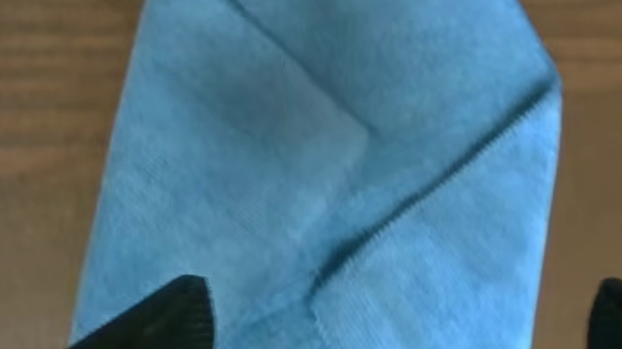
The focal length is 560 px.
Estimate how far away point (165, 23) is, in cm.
23.6
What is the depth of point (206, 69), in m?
0.24
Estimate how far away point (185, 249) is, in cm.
22.3
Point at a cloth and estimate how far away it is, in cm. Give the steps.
Pixel: (329, 170)
Endpoints: (116, 121), (552, 183)
Size in pixels = sqrt((552 - 116)^2 + (183 - 121)^2) = 440 px
True size ≈ 19.5 cm
Distance = focal length * true size / size in pixels = 560 * 19.5 / 440 = 24.8 cm
